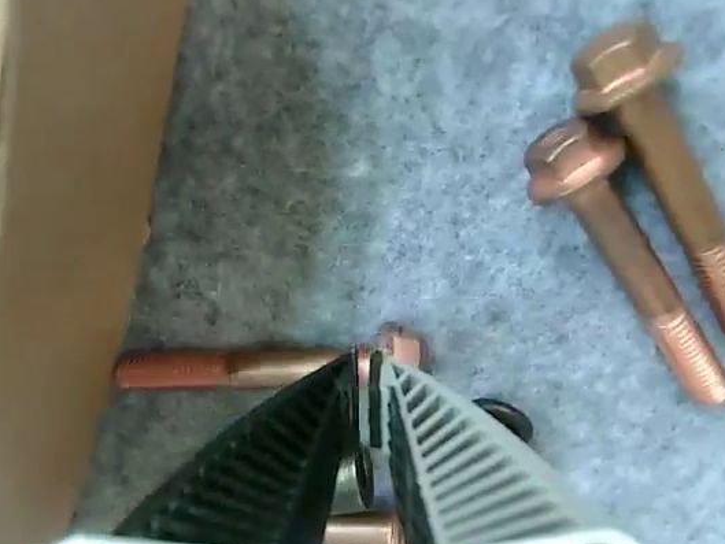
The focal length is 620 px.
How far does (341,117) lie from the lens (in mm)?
118

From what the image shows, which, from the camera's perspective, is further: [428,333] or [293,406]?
[428,333]

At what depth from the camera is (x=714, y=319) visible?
13.0 centimetres

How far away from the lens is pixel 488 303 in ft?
0.43

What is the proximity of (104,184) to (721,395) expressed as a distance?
0.13 meters

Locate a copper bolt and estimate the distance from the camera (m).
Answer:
[229, 369], 0.140 m

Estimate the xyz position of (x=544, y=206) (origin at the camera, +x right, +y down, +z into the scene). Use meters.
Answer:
(0.037, -0.013, 0.124)

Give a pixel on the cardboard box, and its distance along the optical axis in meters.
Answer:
(65, 181), 0.093 meters

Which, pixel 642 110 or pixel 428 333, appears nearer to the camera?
pixel 642 110

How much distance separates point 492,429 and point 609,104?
0.06 meters

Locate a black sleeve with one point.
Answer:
(505, 418)

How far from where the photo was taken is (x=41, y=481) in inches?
5.10

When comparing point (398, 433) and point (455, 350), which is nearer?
point (398, 433)

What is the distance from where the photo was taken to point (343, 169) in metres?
0.12

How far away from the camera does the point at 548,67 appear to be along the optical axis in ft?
0.37

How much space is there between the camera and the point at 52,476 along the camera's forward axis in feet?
0.44

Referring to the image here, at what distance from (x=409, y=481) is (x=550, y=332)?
5.3 cm

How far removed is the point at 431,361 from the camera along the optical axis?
5.42 inches

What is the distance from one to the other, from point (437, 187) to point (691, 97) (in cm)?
4.9

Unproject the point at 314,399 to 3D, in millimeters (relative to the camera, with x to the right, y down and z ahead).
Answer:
(-9, 23, 112)
